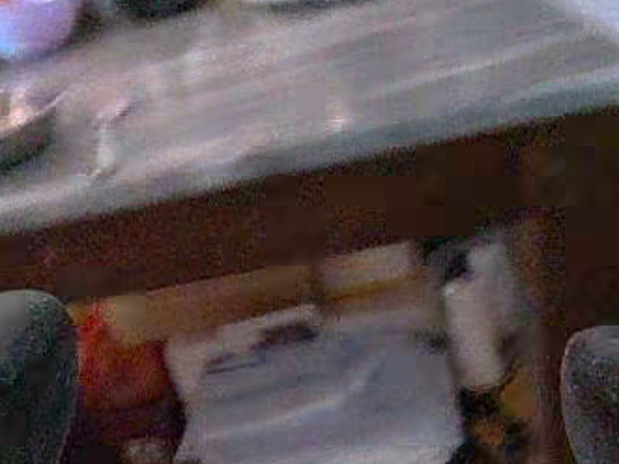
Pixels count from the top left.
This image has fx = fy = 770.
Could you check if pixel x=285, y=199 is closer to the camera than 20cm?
no
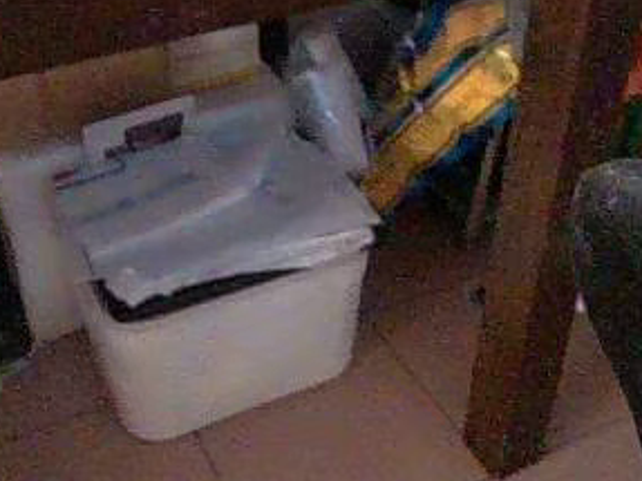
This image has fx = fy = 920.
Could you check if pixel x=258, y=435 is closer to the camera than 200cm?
yes
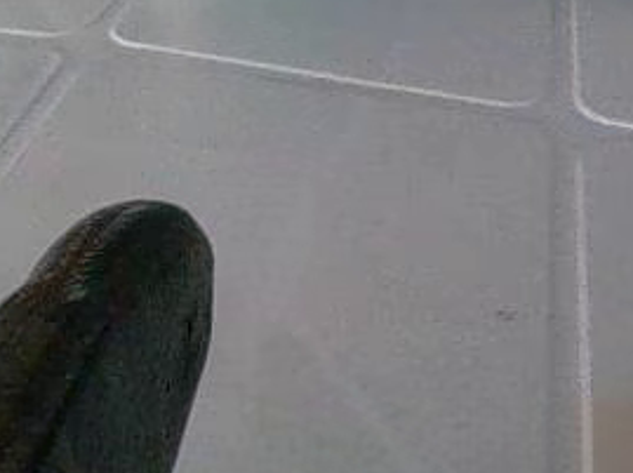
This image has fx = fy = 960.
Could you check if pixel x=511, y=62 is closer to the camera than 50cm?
yes
